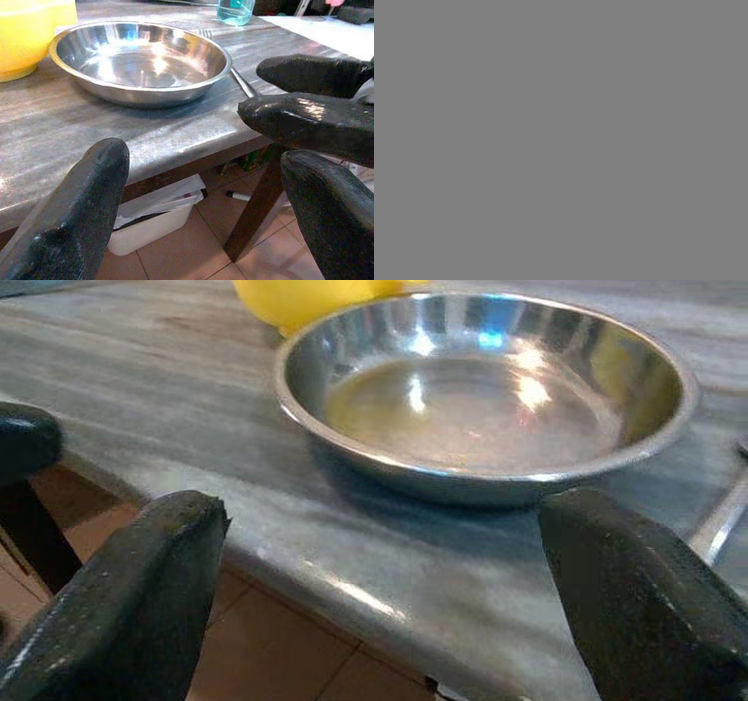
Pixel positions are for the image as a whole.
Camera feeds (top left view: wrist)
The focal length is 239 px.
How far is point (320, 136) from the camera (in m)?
0.112
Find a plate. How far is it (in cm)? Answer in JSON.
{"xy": [139, 61], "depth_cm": 25.9}
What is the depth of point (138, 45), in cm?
26.8
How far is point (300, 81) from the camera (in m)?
0.183
